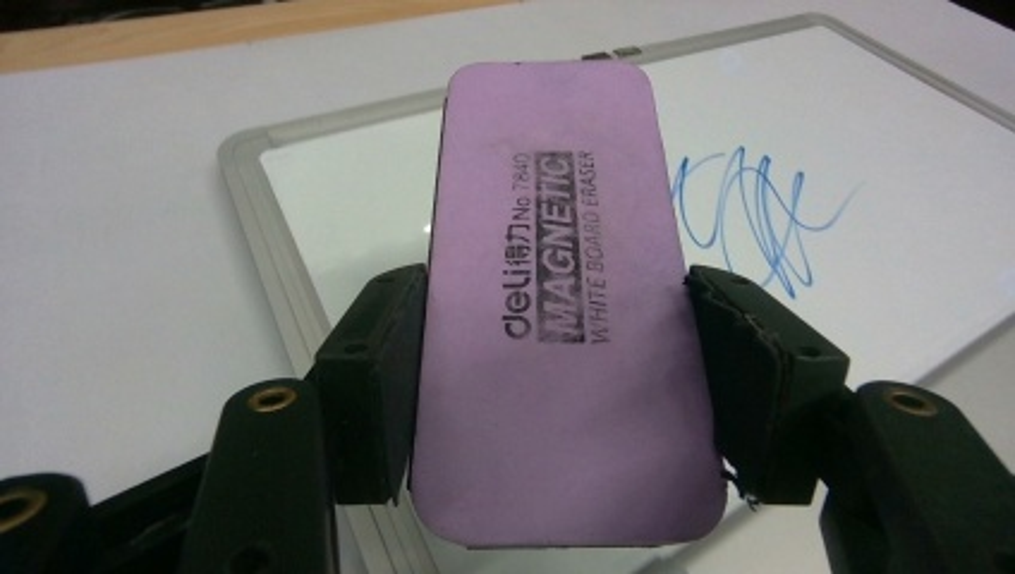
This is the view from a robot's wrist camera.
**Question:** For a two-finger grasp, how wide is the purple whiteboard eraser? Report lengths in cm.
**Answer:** 4.6cm

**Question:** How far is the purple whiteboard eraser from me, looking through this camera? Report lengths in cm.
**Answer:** 8.0cm

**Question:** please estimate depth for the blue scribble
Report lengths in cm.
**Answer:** 25.8cm

